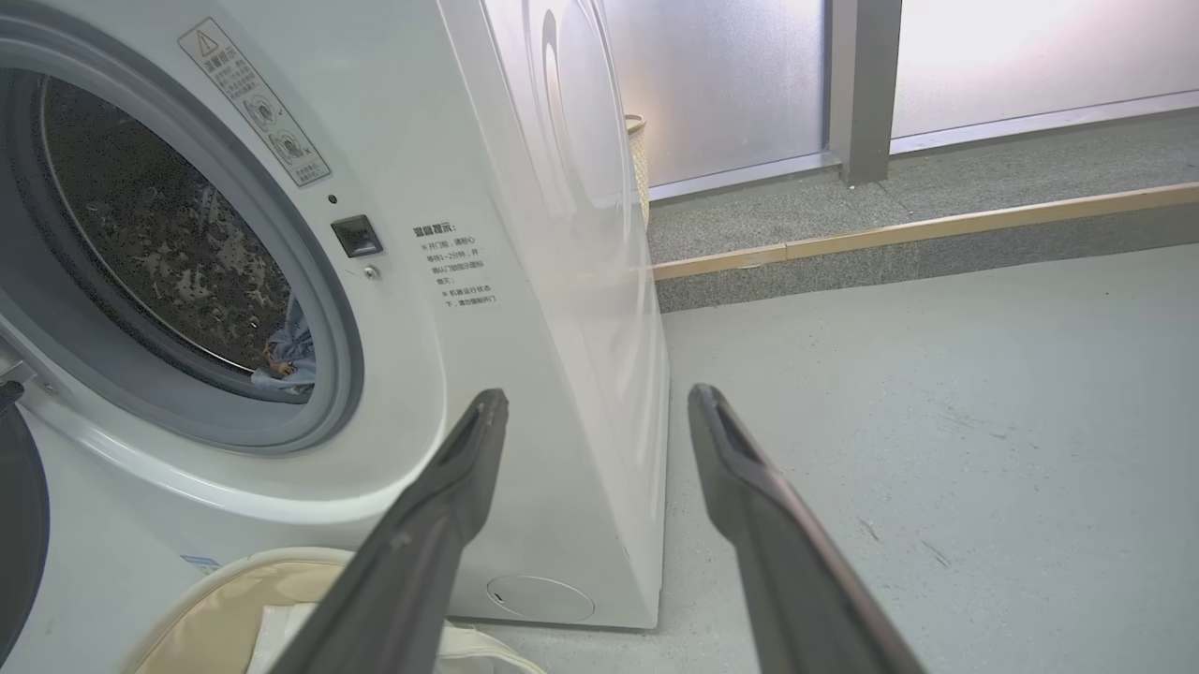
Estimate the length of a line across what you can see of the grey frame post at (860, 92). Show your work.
True size ≈ 13.0 cm
Edges: (829, 92), (894, 92)
Size in pixels = 894 − 829 = 65 px
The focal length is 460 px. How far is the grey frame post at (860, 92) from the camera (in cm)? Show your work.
Depth = focal length × true size / size in pixels = 460 × 13.0 / 65 = 92.0 cm
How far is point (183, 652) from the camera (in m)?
0.42
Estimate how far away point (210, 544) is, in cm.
50.8
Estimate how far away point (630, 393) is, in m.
0.46
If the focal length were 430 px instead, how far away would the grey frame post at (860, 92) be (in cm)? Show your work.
Depth = focal length × true size / size in pixels = 430 × 13.0 / 65 = 86.0 cm
